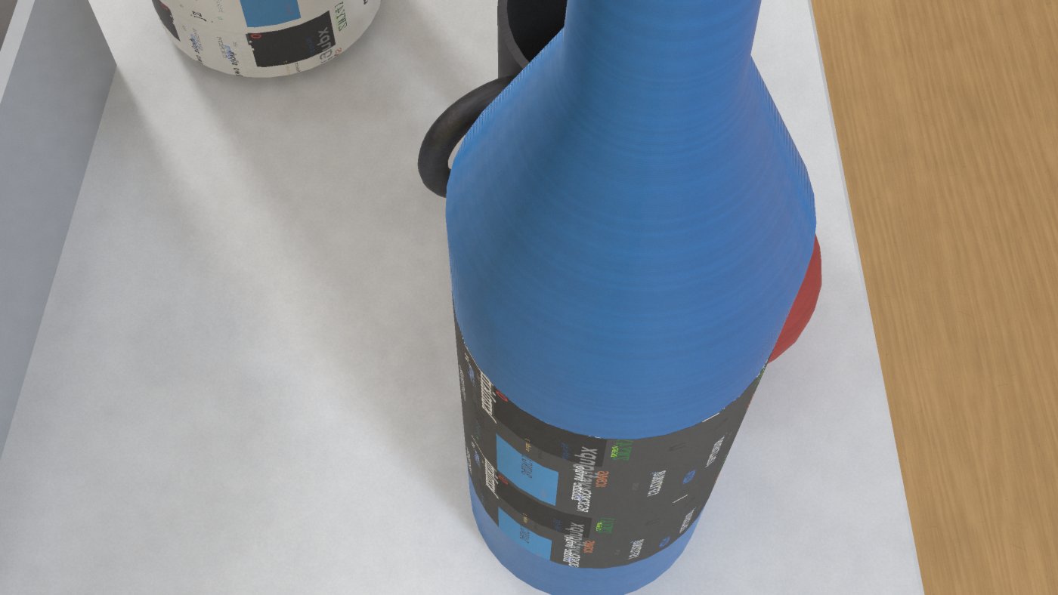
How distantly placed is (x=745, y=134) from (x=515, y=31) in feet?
0.80

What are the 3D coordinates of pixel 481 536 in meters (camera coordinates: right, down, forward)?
(-0.015, 0.077, 0.440)

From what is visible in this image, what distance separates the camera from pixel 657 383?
0.27 meters

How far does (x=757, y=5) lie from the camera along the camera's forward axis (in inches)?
8.28

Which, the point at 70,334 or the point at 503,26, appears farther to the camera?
the point at 70,334

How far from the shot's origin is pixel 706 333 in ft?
0.85

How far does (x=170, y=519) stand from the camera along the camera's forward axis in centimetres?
44.1

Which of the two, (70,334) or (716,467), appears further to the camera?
(70,334)

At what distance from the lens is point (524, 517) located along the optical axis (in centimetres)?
37.0

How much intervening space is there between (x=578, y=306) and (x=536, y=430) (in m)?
0.06

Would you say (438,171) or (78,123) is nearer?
(438,171)

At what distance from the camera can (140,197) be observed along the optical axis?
492mm

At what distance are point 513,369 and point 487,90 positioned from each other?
167 millimetres

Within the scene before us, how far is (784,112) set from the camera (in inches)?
20.14

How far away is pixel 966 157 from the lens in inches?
48.24

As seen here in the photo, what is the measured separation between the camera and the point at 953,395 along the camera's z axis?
112.6cm

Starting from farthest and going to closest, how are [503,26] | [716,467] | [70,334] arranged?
1. [70,334]
2. [503,26]
3. [716,467]

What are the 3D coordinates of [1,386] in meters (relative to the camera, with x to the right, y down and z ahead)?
(-0.171, 0.029, 0.443)

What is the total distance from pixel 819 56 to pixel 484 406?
26.5 cm

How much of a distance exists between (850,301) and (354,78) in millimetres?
201

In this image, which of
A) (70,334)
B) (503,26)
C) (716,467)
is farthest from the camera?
(70,334)

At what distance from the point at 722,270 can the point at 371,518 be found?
223 mm

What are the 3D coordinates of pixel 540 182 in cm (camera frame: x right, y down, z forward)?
(0.2, -2.1, 24.4)
